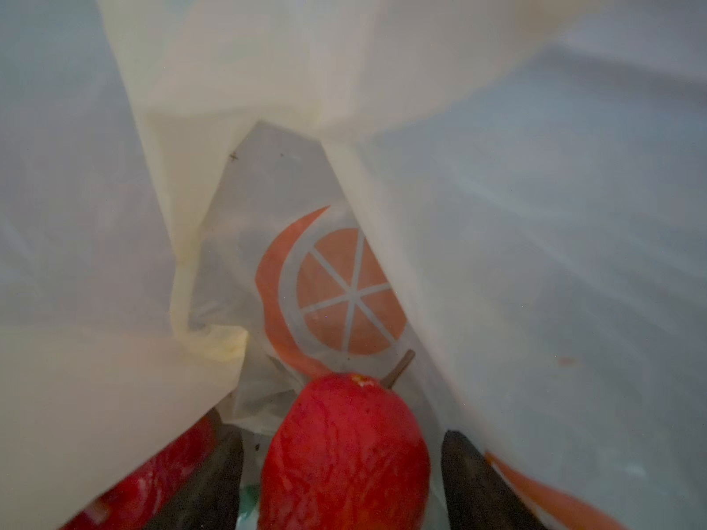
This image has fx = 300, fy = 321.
camera depth of the spot at pixel 690,391	11.5 cm
the spot at pixel 544,429 depth value	11.5 cm
the spot at pixel 576,329 depth value	12.4 cm
measured depth of the spot at pixel 693,340	12.0 cm
the spot at pixel 651,478 camera distance	10.8 cm
sensor-to-spot at pixel 631,356 distance	12.0 cm
